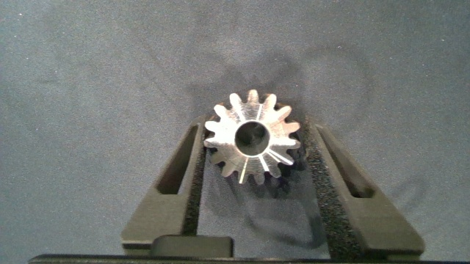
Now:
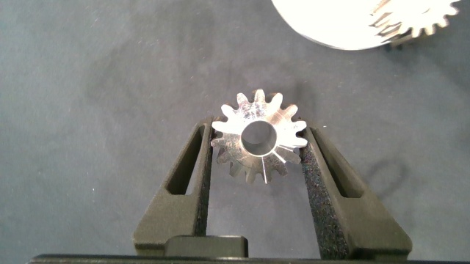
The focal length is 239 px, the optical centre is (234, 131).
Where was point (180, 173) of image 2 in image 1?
on the gripper
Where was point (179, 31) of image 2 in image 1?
out of view
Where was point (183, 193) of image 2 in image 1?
on the gripper
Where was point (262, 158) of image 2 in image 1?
moved
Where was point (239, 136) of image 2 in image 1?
moved
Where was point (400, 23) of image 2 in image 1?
out of view
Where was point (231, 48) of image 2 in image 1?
out of view
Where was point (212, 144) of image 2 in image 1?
on the gripper
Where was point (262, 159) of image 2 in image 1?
moved
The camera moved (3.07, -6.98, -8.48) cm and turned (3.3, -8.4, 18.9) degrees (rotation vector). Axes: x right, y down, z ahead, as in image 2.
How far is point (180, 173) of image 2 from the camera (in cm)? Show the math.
In image 1: it moves with the camera, so can't triangulate
Estimated depth ≈ 8.7 cm
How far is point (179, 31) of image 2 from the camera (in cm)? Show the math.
In image 1: out of view, so can't triangulate
Estimated depth ≈ 19.3 cm
